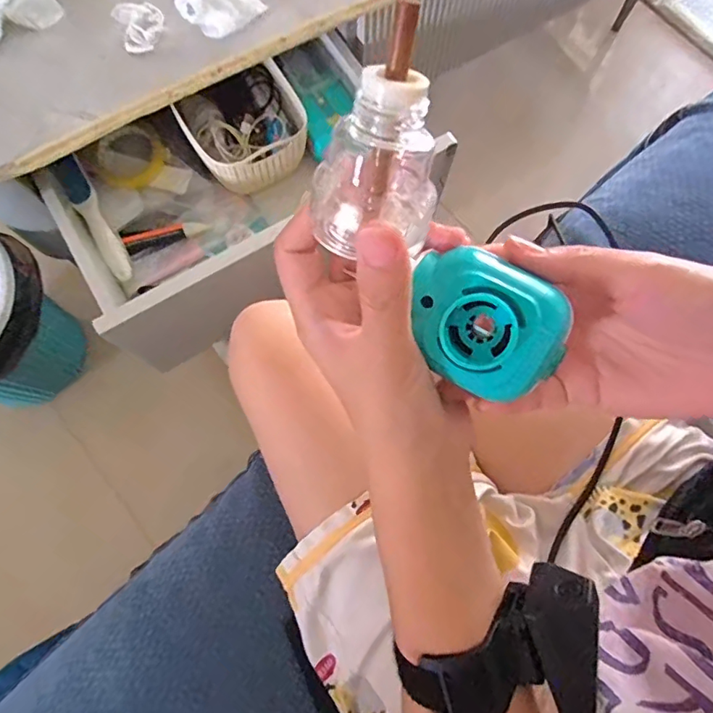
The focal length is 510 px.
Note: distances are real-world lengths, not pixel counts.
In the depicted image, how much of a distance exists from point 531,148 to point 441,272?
3.585ft

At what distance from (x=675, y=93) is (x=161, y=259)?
120.3 centimetres

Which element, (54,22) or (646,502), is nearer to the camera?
(646,502)

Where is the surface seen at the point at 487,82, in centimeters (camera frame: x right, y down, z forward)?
(28.1, -58.7, 108.5)

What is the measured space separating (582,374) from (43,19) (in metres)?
0.757

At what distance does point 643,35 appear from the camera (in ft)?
3.783

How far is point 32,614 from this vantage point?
4.971ft

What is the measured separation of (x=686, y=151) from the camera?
1.808 feet

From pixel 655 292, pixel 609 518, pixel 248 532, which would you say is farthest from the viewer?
pixel 248 532

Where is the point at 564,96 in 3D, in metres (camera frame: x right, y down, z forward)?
(0.471, -0.591, 1.147)

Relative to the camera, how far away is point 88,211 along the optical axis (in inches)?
26.97

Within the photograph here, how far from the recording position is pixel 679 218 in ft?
1.670

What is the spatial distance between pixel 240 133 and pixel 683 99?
1.051 meters

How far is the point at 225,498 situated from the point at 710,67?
1362 millimetres

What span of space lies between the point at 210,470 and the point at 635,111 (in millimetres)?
1293

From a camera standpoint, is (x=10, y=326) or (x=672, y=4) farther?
(x=672, y=4)

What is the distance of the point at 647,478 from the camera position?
39.4 cm

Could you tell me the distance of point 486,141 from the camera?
112.0cm

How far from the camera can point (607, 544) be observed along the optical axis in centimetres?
35.6

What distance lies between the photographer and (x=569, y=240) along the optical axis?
1.794 ft

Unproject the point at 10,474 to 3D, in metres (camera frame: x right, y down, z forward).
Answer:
(-1.077, 0.367, 1.575)

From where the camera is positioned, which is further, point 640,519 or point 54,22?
point 54,22

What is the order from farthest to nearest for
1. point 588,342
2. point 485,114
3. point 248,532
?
point 485,114, point 248,532, point 588,342
